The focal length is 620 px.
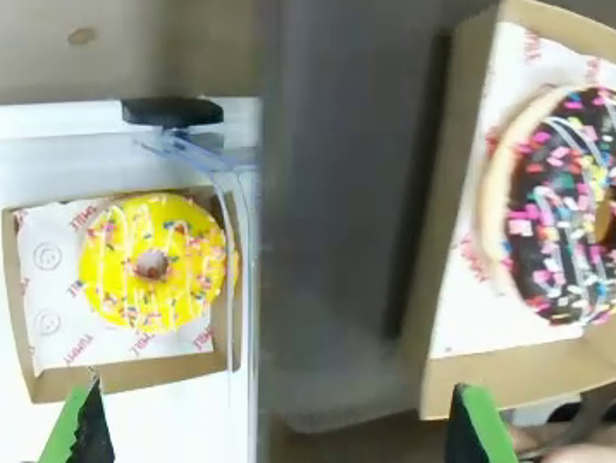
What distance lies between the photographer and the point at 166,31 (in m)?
0.37

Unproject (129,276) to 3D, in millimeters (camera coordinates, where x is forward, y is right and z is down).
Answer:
(370, -108, 27)

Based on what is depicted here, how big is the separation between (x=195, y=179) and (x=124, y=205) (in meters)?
0.05

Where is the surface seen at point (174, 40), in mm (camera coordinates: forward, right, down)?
(378, -84, -122)

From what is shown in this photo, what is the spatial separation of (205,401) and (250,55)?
0.25m

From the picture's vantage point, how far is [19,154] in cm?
33.7

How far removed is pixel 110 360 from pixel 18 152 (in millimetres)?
155

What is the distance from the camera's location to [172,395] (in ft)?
1.44

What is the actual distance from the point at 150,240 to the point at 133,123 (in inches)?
2.96

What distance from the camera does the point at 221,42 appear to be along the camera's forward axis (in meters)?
0.39

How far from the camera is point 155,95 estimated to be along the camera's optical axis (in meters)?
0.38

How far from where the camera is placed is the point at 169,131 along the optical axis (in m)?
0.36

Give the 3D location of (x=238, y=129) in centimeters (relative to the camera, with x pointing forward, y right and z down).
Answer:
(38.9, -4.4, -6.4)

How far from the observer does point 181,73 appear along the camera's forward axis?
0.39m

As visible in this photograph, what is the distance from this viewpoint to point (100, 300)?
36.4cm

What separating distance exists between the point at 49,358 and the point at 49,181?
0.12 meters

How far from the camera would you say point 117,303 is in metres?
0.37

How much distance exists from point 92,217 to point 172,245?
53 millimetres
